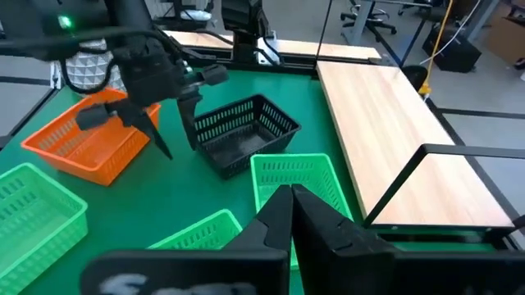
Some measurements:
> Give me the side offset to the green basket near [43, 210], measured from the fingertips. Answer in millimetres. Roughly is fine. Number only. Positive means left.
+293
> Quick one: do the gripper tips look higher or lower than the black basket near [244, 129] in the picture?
lower
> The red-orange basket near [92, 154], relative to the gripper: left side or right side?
left
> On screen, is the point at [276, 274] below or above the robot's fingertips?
below
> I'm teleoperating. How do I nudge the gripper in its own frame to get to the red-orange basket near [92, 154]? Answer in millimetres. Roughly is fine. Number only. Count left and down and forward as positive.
[+274, +93, +281]
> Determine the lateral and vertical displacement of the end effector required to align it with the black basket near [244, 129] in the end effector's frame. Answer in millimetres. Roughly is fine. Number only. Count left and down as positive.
[+46, +79]
